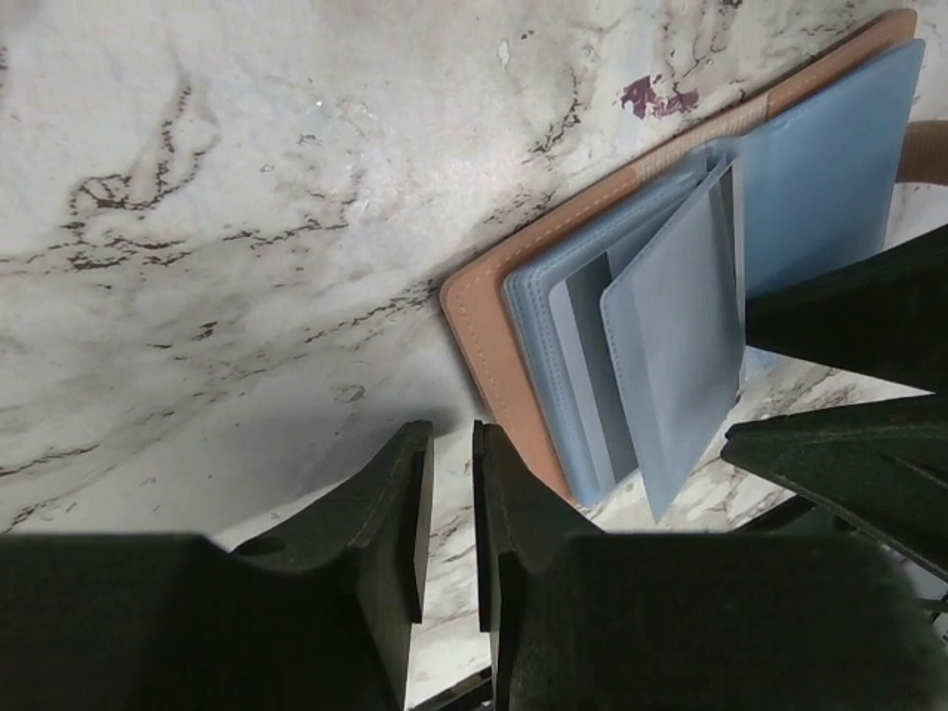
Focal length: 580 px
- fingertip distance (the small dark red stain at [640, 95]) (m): 0.095
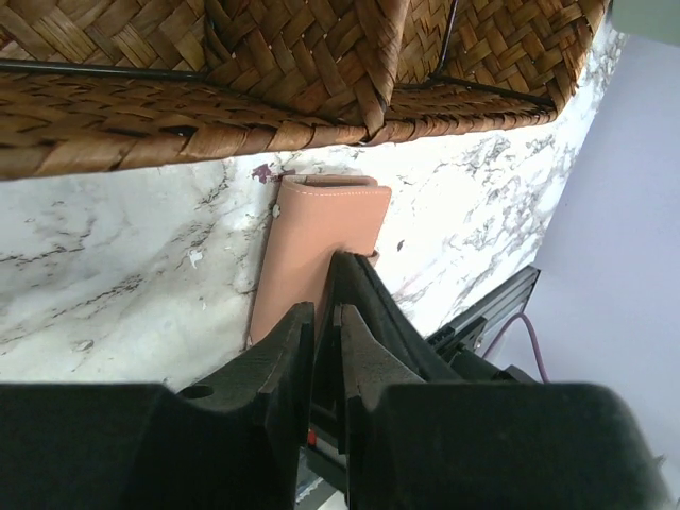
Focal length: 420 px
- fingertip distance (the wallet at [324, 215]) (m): 0.066
